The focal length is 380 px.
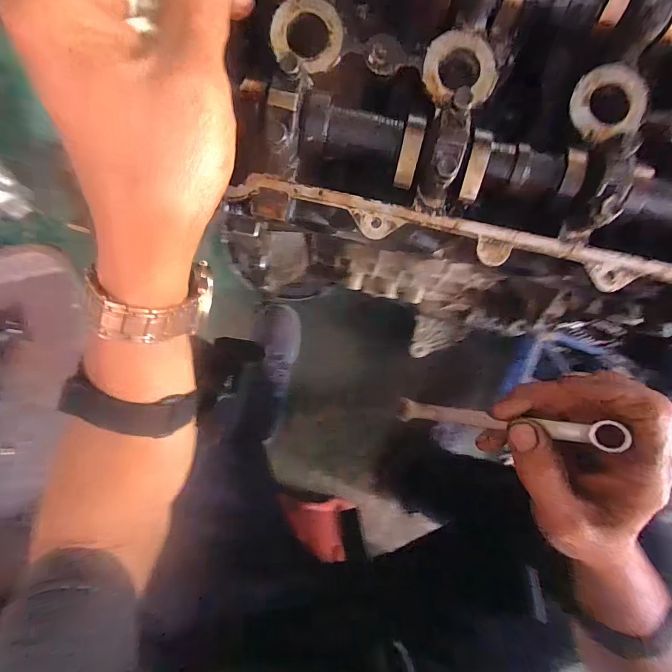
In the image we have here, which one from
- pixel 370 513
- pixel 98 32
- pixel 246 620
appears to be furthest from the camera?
pixel 370 513

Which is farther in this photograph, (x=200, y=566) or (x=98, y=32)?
(x=200, y=566)

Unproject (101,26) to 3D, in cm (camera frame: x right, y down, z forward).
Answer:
(-7.2, -9.5, 11.5)

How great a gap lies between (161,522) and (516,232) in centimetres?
29.9

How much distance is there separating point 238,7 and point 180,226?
0.329ft

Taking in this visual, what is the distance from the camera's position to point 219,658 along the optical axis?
1.121 feet

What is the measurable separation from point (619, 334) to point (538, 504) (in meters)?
0.614

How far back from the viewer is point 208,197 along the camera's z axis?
0.147 meters

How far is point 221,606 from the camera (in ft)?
1.194

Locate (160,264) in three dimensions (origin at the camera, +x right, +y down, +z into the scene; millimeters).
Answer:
(-73, -30, 155)

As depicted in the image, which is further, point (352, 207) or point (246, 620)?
point (246, 620)

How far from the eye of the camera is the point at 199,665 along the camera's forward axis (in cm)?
33.4

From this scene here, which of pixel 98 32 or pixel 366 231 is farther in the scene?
pixel 366 231

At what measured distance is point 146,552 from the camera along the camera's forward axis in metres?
0.252

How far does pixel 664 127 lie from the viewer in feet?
0.713

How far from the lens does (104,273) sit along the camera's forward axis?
158 millimetres

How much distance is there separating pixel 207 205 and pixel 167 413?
0.124m

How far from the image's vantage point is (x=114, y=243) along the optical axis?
149 mm

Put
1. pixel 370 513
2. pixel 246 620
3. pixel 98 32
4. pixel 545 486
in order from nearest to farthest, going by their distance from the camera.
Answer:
pixel 98 32
pixel 545 486
pixel 246 620
pixel 370 513

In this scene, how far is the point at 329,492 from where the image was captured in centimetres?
75.2

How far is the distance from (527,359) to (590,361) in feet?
0.401

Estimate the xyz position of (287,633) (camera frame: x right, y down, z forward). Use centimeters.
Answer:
(-4.8, 29.2, 36.9)
